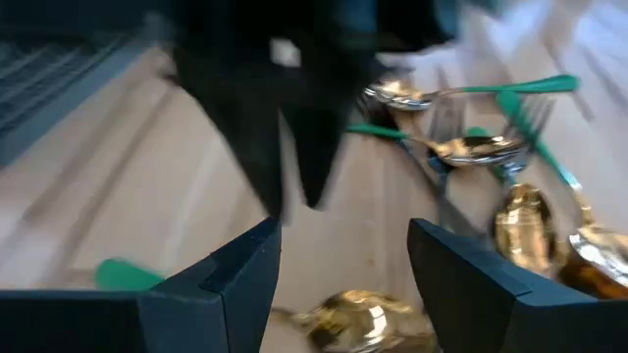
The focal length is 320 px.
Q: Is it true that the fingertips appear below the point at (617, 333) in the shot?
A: No.
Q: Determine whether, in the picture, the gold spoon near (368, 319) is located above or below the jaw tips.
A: In the picture, the gold spoon near (368, 319) is below the jaw tips.
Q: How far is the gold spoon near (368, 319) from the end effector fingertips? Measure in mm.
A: Around 65 mm to the gold spoon near (368, 319).
